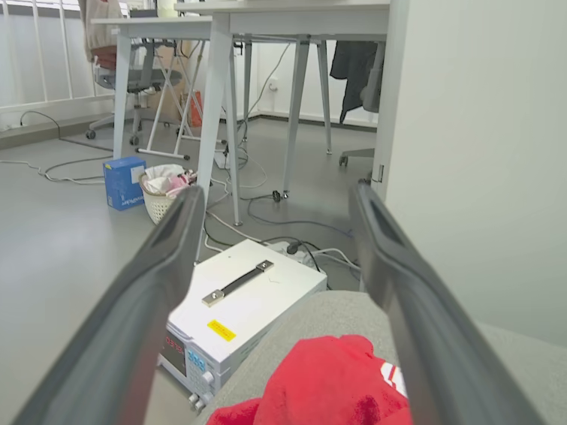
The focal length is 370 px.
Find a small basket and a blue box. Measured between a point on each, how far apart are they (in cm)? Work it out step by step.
Small basket: pixel (152, 205), depth ≈ 137.5 cm
Blue box: pixel (126, 167), depth ≈ 151.8 cm
Gap in the image plane ≈ 20.8 cm
Depth gap = 151.8 − 137.5 = 14.3 cm
Straight-line distance = √(gap in the image plane² + depth gap²) = √(20.8² + 14.3²) = 25.2 cm
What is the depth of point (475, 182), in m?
0.582
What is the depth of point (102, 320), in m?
0.065
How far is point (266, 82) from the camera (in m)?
3.156
